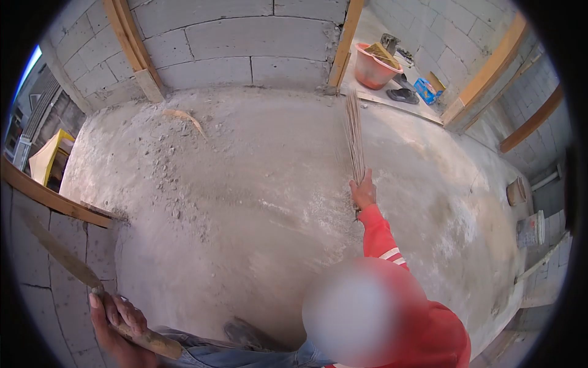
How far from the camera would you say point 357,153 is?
601mm

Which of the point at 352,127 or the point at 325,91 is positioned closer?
the point at 352,127

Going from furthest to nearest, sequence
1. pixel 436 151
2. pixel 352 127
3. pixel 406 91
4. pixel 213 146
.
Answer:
pixel 406 91, pixel 436 151, pixel 213 146, pixel 352 127

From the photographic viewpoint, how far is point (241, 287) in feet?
1.806

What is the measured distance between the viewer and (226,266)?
57.2 cm

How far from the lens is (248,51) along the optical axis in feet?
2.082

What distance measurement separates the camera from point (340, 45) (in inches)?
22.97

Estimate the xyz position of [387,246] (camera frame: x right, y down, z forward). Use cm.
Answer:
(25.4, 15.4, 42.4)

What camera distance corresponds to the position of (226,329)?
18.04 inches

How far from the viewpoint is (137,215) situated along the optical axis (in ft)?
1.959

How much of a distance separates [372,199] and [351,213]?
17.2 centimetres

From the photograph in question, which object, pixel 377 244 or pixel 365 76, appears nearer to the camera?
pixel 377 244

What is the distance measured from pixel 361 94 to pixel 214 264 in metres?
1.035

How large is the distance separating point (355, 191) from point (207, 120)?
69.2 cm

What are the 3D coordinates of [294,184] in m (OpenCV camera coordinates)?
(0.016, -0.009, 0.691)

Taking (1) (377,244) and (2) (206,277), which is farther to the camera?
(2) (206,277)

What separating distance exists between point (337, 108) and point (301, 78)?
22.4 centimetres

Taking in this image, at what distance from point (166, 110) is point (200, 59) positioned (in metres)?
0.340

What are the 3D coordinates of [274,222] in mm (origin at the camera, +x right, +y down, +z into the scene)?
(-53, 121, 637)

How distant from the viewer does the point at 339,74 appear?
0.721 m

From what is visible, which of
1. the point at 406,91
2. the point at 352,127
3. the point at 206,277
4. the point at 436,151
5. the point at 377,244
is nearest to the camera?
the point at 377,244

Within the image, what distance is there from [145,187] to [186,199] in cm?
25.5

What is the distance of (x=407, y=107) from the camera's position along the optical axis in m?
0.880
